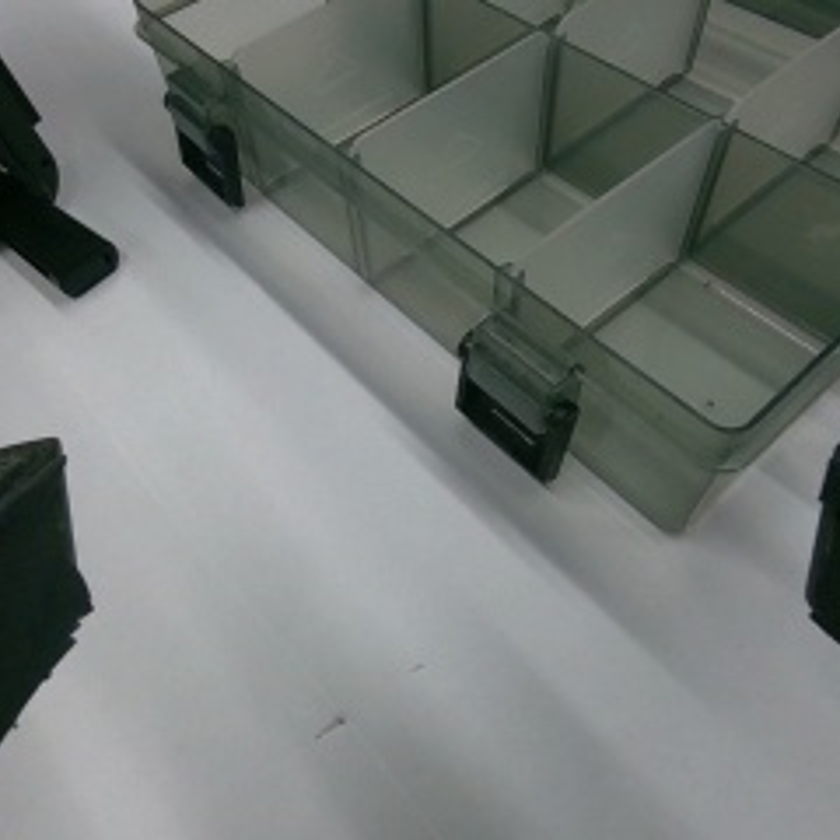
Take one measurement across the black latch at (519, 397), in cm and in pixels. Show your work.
True span ≈ 2.6 cm
Endpoints: (461, 356), (573, 435)
Span in pixels = √((573 − 461)² + (435 − 356)²) = 137 px
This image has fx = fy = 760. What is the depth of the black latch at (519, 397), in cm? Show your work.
Depth = focal length × true span / span in pixels = 760 × 2.6 / 137 = 14.4 cm
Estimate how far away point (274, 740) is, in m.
0.137
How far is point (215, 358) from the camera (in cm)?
18.7
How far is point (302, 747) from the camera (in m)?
0.136
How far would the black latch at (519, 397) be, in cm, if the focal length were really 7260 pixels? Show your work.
Depth = focal length × true span / span in pixels = 7260 × 2.6 / 137 = 137.8 cm
